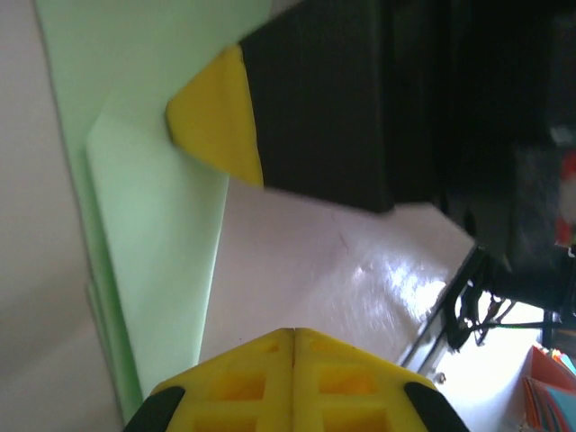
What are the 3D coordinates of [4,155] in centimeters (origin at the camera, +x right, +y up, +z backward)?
(-6.8, 1.4, -8.4)

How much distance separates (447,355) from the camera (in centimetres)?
32.5

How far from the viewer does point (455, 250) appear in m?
0.30

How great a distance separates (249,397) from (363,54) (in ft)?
0.24

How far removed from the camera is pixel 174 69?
0.11 meters

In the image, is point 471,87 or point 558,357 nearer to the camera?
point 471,87

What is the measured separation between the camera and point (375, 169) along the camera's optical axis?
83 millimetres

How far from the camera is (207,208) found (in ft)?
0.41

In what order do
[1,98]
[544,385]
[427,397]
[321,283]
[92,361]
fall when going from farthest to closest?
[544,385] → [321,283] → [92,361] → [1,98] → [427,397]

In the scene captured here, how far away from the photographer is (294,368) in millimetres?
70

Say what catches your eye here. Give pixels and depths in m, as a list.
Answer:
- paper (148, 234): 0.112 m

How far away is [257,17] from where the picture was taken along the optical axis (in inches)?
5.08

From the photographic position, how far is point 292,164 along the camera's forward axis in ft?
0.28

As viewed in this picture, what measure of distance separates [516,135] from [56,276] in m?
0.11

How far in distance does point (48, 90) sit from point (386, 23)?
0.274 feet

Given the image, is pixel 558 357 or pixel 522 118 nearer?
pixel 522 118

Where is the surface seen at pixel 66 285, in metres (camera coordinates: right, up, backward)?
(-0.062, -0.020, -0.097)
